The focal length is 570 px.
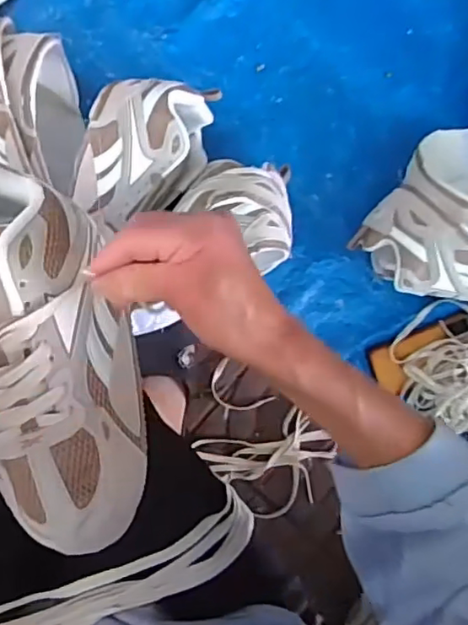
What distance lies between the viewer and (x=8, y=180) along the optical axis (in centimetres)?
32.9

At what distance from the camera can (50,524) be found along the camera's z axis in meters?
0.328

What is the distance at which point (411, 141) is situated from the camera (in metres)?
0.833

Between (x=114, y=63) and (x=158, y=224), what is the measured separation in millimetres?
541

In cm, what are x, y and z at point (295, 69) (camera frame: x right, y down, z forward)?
(7.9, -32.6, 80.0)

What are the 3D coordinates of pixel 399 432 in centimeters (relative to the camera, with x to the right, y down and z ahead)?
(9.0, 6.7, 32.3)

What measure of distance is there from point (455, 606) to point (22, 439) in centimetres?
25.8

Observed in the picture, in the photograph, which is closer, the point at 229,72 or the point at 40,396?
the point at 40,396

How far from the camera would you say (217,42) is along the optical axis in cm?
77.5

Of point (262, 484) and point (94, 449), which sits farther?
point (262, 484)

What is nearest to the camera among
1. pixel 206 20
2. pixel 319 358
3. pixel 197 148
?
pixel 319 358

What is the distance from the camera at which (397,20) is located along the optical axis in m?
0.843

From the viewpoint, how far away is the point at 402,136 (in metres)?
0.838

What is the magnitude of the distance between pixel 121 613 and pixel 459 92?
811 mm

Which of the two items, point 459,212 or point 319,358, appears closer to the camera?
point 319,358

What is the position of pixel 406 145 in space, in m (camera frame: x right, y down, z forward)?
(0.234, -0.230, 0.835)

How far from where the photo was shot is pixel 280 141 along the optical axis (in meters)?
0.793

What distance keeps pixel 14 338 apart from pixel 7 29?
43.0cm

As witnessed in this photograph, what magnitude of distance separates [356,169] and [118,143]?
368 mm

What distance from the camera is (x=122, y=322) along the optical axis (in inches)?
14.78

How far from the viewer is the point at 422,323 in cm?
84.8

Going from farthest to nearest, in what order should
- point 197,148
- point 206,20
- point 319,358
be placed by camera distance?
point 206,20
point 197,148
point 319,358

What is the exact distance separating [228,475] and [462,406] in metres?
0.330
